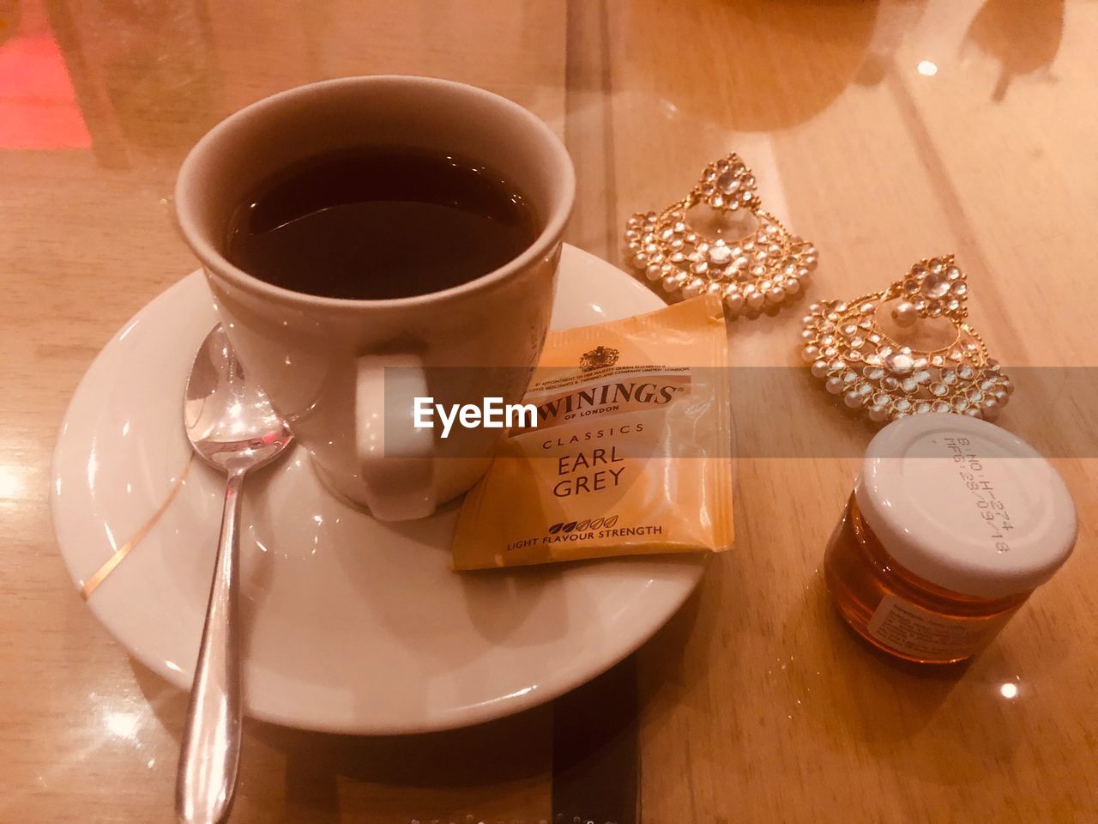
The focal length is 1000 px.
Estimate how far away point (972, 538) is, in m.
0.20
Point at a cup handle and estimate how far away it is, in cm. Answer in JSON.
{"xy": [392, 439], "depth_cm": 18.7}
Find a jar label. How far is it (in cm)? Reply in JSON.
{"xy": [932, 631], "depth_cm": 21.4}
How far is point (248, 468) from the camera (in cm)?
24.1
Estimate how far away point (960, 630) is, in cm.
21.2
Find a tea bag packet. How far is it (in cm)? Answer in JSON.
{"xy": [612, 448], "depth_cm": 24.3}
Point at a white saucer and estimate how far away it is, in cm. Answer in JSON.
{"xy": [332, 558], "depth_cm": 22.6}
